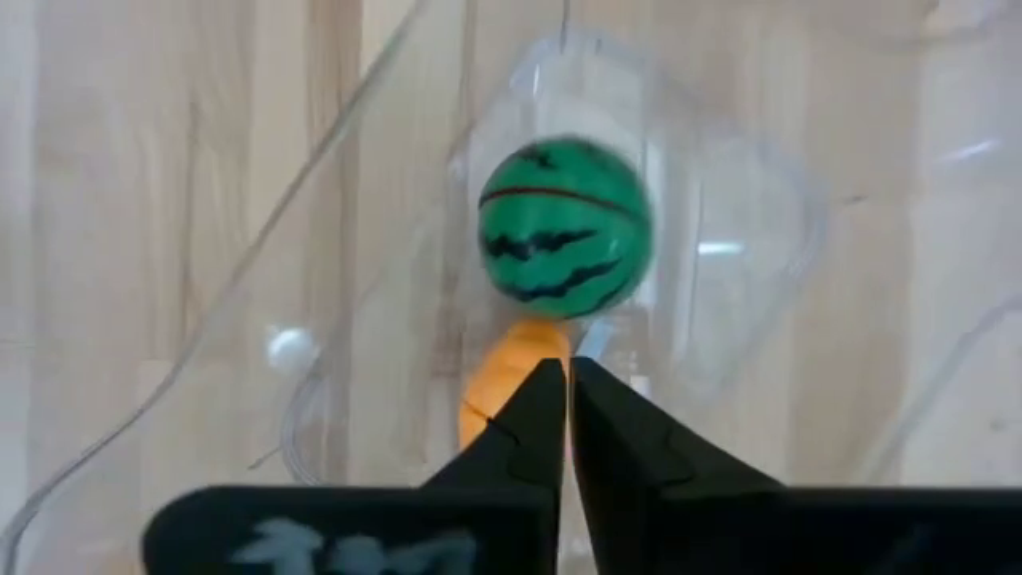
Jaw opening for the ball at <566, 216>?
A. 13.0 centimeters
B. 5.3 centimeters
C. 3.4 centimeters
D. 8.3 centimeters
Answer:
B
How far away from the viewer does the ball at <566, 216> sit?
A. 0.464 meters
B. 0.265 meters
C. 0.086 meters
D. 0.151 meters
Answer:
D
